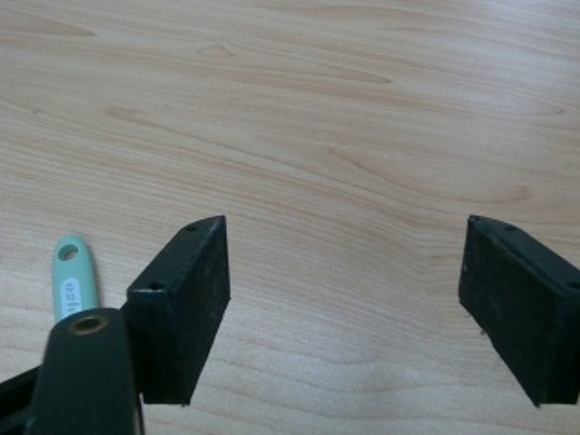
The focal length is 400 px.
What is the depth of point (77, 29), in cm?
23.4
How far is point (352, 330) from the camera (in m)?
0.15
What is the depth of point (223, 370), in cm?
14.4
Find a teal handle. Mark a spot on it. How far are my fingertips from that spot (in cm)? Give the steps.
Where the fingertips would meet: pixel (344, 240), depth ≈ 11.2 cm
Teal handle: pixel (75, 289), depth ≈ 15.0 cm
Ahead = object depth - fingertip depth = 15.0 - 11.2 = 3.8 cm
Right of the fingertips ≈ -10.0 cm
Down from the fingertips ≈ 2.1 cm
Distance = √(ahead² + right² + down²) = √(3.8² + (-10.0)² + 2.1²) = 10.9 cm
